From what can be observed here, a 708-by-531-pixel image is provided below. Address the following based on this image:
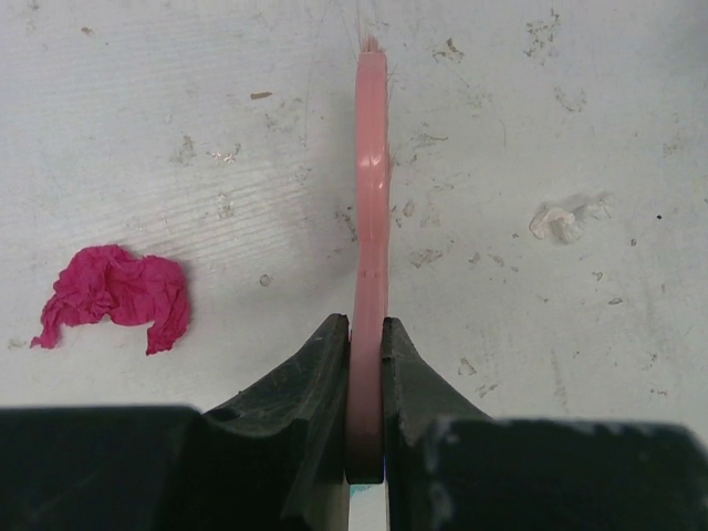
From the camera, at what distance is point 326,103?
29.5 centimetres

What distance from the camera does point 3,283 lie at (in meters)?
0.27

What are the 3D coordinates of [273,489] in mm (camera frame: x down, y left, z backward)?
(25, 9, -54)

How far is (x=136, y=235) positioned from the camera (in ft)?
0.92

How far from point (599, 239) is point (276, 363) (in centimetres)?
23.7

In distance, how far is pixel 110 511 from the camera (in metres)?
0.03

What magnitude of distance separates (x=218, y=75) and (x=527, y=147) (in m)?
0.20

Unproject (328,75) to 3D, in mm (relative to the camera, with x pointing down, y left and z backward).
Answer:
(-116, 15, -295)

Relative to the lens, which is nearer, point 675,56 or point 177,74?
point 177,74

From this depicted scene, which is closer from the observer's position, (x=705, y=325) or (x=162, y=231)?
(x=162, y=231)

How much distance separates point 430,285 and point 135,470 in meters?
0.28

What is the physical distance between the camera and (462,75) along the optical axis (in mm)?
309

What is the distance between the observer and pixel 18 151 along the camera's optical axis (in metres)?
0.27

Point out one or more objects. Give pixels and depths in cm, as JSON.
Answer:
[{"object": "pink brush", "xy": [370, 199], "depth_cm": 15.2}]

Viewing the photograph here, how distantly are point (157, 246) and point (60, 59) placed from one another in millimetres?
113

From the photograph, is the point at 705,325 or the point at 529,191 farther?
the point at 705,325

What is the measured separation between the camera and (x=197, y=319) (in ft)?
0.94

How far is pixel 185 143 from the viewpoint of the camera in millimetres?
283
